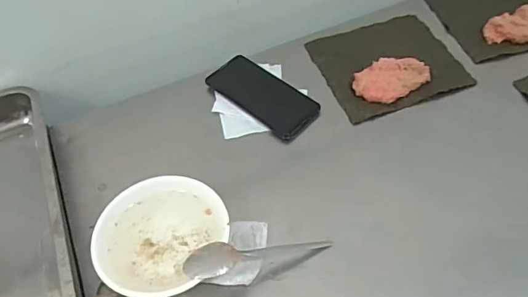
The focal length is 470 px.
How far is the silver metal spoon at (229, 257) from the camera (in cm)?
51.2
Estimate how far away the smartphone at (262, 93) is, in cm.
67.1
